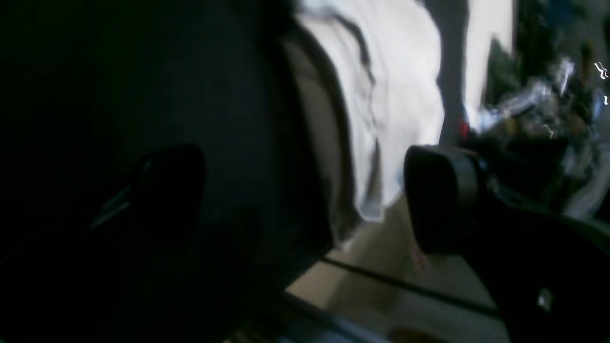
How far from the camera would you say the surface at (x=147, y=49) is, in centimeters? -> 11.3 cm
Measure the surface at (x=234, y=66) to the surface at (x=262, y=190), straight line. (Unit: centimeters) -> 7.2 cm
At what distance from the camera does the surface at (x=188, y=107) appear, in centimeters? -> 12.6 cm
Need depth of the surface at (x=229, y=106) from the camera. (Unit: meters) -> 0.141 m
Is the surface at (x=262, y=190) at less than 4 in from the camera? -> no
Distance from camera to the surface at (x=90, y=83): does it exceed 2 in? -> yes
